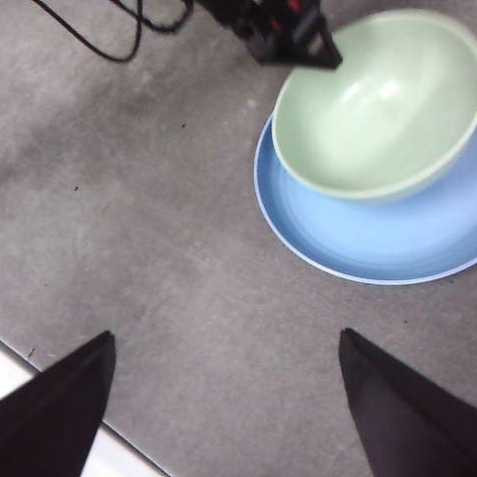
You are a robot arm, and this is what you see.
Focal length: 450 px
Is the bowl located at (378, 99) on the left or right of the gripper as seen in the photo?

Right.

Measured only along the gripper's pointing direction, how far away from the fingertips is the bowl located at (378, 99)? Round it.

26 centimeters.

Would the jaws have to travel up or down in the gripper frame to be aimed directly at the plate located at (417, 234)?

Down.

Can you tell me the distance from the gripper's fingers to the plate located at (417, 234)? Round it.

25 centimeters.

